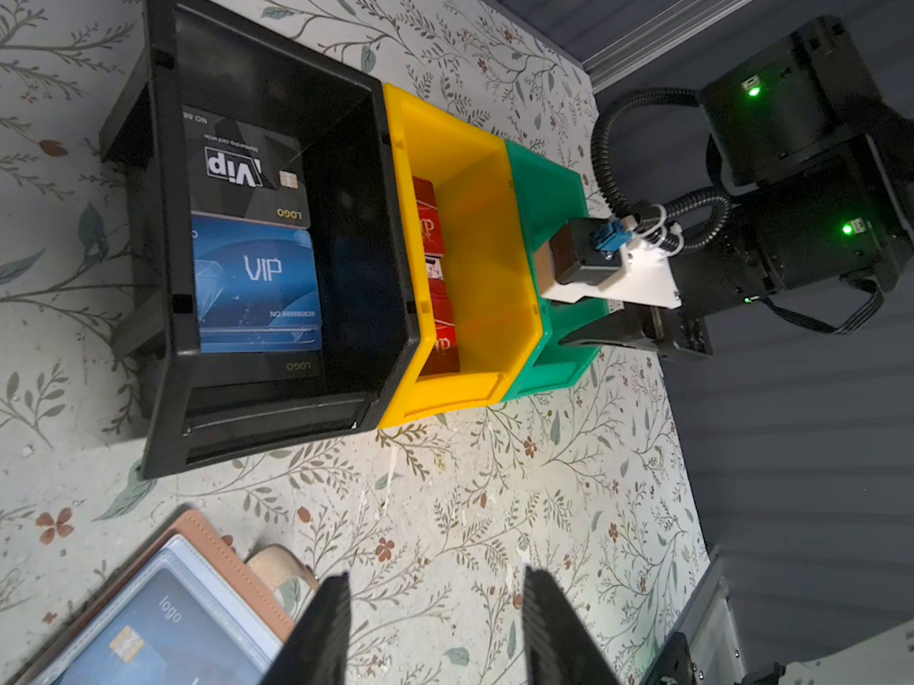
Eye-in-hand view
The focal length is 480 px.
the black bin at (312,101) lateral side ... Left.
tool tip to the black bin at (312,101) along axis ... 8.7 in.
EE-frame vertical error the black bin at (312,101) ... 2.8 in up.
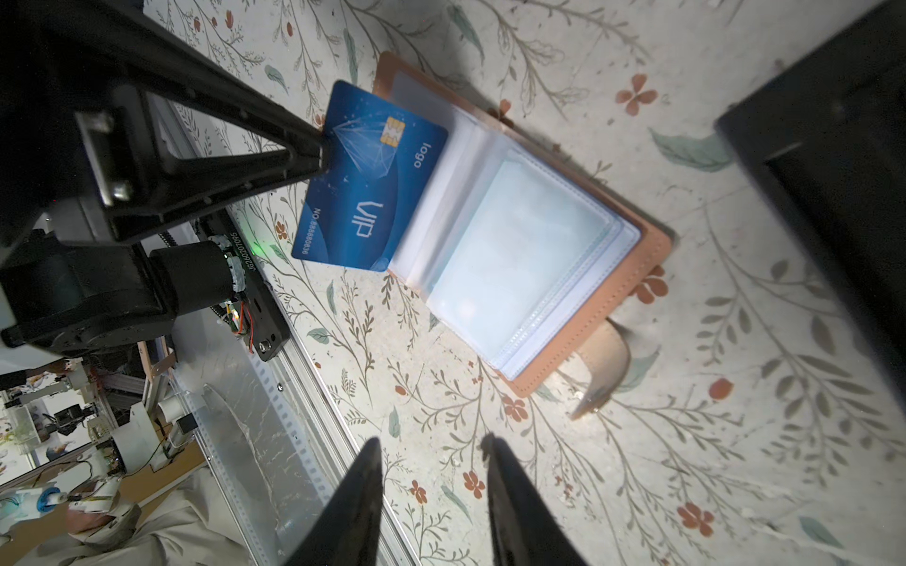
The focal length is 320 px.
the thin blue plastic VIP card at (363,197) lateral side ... Left.
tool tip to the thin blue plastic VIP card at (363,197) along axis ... 3.3 in.
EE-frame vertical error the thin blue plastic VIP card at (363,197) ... 2.1 in up.
